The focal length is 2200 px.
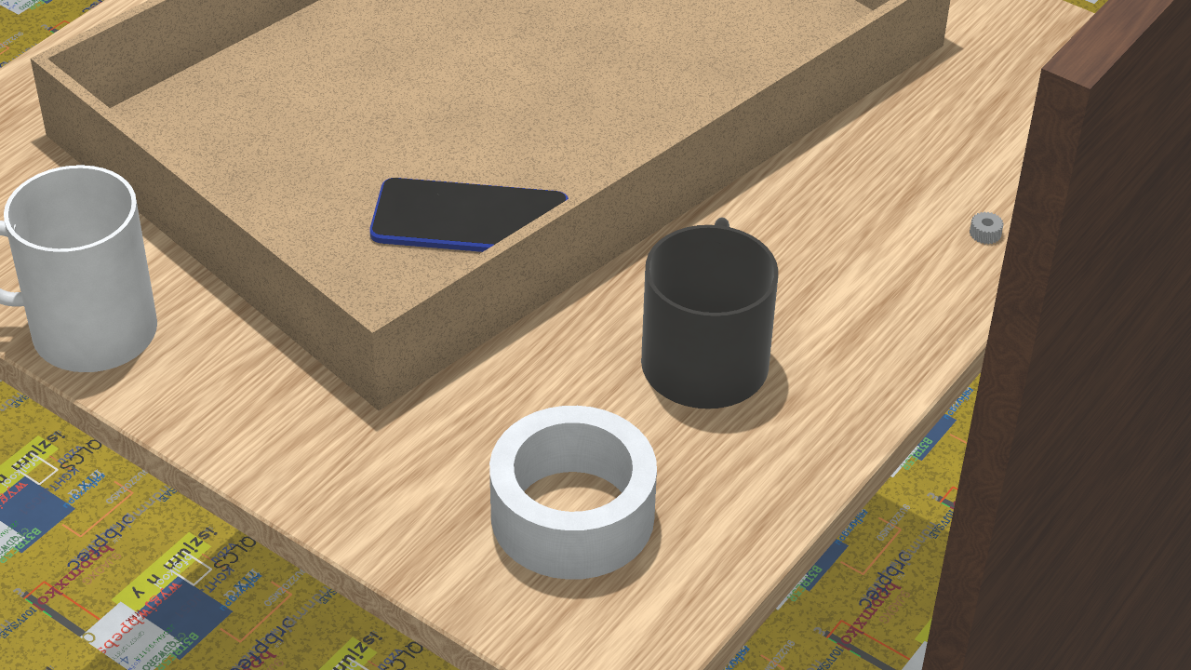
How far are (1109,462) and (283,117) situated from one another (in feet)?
2.68

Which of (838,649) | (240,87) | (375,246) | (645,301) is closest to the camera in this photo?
(645,301)

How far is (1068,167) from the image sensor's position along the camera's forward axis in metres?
0.83

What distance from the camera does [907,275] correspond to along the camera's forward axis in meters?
1.60

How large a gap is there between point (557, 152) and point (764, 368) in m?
0.28

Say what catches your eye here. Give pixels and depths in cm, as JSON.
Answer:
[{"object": "phone", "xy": [455, 213], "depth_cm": 162.6}, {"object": "gear", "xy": [986, 227], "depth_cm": 162.3}]

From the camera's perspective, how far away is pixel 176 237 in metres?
1.61

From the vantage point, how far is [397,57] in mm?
1772

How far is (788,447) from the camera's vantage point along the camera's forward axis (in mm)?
1481

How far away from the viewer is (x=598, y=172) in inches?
65.91

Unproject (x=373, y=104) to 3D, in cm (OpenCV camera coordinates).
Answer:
(-17.5, -18.1, 172.8)

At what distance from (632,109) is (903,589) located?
94.8 centimetres

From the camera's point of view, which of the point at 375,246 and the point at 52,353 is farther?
the point at 375,246

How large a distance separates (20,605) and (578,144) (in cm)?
108.2

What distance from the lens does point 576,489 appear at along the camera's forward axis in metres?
1.45

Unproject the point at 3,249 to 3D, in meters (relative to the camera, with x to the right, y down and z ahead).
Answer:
(-0.433, -0.062, 1.607)

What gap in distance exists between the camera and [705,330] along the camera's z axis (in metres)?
1.45

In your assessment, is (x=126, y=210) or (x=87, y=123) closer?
(x=126, y=210)
